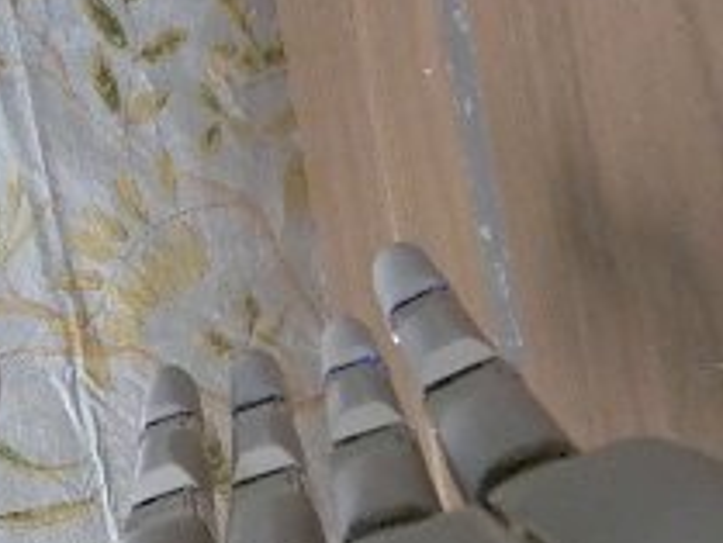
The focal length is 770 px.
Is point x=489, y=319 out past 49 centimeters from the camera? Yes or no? no
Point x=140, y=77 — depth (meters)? 0.481 meters
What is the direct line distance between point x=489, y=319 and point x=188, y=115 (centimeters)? 27.3 centimeters
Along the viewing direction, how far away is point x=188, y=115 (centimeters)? 48.9 centimeters
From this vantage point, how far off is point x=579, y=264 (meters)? 0.229 meters
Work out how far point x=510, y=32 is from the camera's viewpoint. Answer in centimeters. 24.8 centimeters
